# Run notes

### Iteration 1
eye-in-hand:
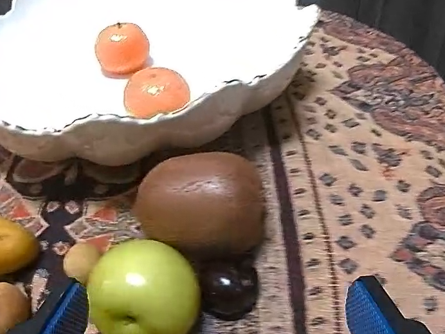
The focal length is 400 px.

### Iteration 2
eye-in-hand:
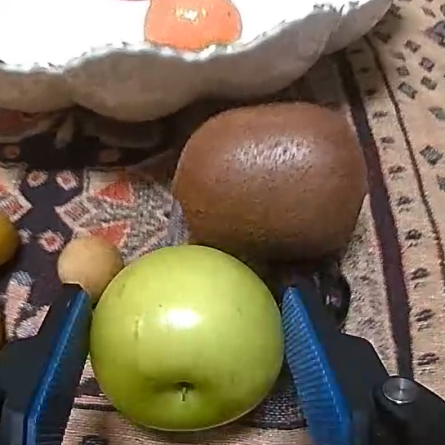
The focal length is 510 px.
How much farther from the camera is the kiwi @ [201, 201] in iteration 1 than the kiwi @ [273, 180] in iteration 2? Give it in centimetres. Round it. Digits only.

3

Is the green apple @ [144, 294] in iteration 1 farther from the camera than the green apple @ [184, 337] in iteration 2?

Yes

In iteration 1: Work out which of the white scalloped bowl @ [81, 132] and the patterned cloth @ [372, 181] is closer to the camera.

white scalloped bowl

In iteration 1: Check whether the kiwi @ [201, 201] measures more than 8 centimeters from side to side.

No

